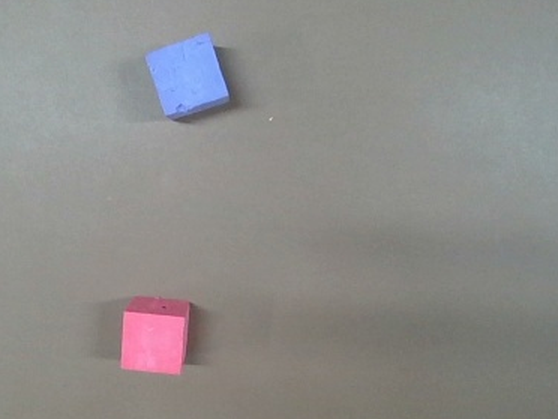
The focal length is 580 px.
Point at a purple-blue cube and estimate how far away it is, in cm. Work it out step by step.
Position in the image: (185, 69)
Endpoints: (177, 44), (199, 112)
Size in the image = √((199 - 177)² + (112 - 44)²) = 71 px
Physical size ≈ 6.3 cm
Depth = focal length × physical size / size in the image = 580 × 6.3 / 71 = 51.5 cm
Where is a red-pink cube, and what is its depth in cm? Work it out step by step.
Position in the image: (155, 322)
Endpoints: (123, 332), (186, 338)
Size in the image = √((186 - 123)² + (338 - 332)²) = 63 px
Physical size ≈ 6.1 cm
Depth = focal length × physical size / size in the image = 580 × 6.1 / 63 = 56.2 cm
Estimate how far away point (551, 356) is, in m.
0.62
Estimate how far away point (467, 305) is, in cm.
61.1
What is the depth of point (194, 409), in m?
0.64
